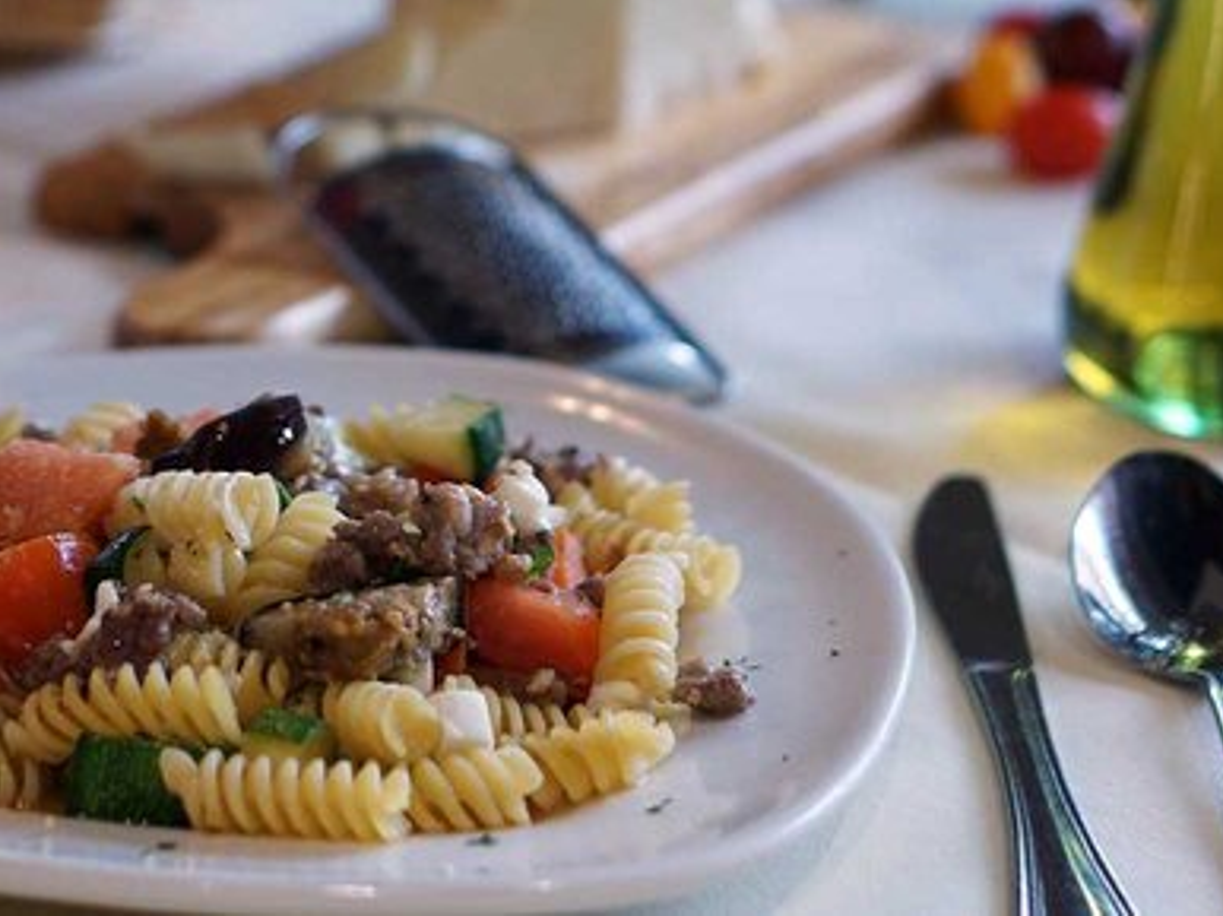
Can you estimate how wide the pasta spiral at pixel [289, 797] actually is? ~1.4 centimeters
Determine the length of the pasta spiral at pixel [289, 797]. ~4.6 centimeters
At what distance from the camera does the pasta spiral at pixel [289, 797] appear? ~79.4 centimeters
